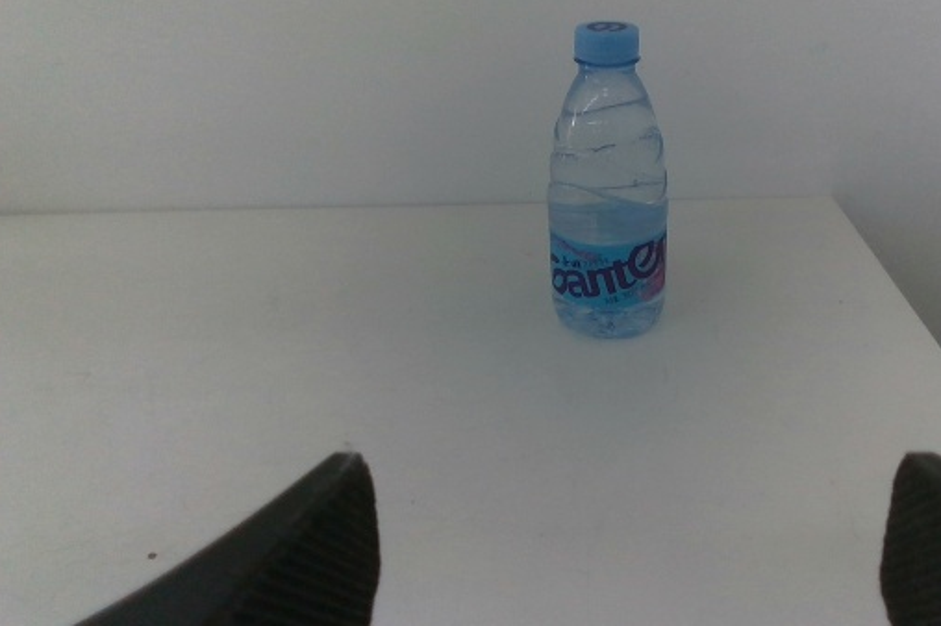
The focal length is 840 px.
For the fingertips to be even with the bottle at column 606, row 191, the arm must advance 31.2 cm.
